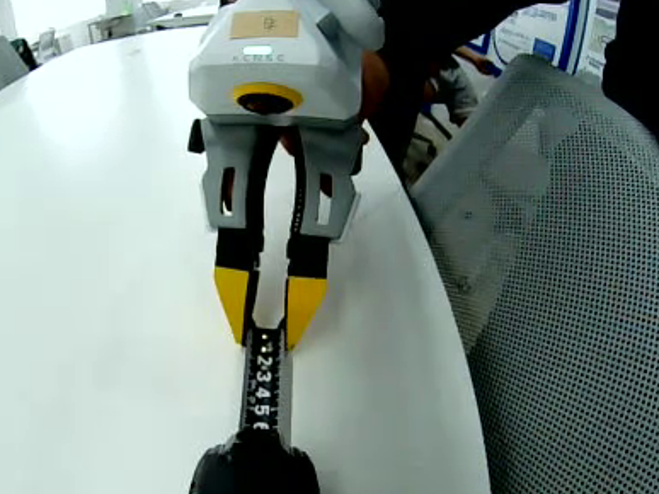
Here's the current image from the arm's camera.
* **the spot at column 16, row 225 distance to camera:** 28 centimeters
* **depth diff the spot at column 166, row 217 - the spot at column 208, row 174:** 11 centimeters
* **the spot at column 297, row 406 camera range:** 19 centimeters
